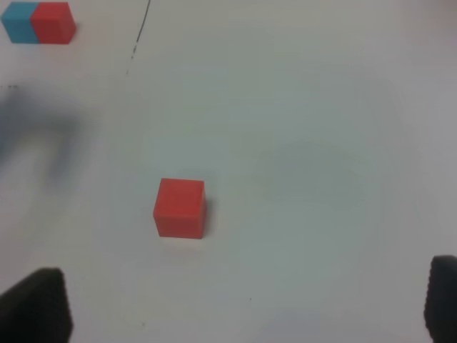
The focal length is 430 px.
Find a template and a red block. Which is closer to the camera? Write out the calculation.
Template: pixel (40, 22), depth ~ 50.9 cm
Red block: pixel (180, 208), depth ~ 33.5 cm
Comparison: 33.5 < 50.9
Closer to the camera: red block
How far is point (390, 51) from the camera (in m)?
0.529
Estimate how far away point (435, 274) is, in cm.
11.5
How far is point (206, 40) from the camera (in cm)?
54.4
